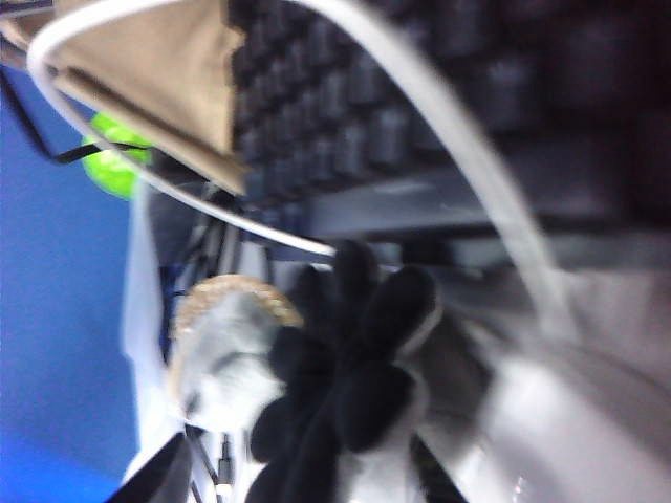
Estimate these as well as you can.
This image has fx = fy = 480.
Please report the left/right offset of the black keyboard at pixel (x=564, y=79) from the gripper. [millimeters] Right by 47 millimeters.
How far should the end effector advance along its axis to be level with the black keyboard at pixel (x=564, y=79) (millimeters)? 25 millimeters.
